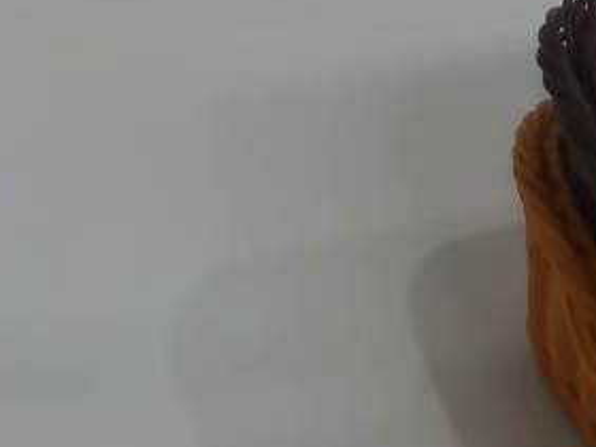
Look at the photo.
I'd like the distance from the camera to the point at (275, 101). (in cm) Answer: 51.9
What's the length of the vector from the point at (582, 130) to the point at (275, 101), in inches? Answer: 6.7
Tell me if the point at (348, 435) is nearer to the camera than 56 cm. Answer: yes
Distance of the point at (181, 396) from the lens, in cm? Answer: 44.4
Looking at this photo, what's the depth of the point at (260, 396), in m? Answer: 0.449
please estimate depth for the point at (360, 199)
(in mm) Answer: 500
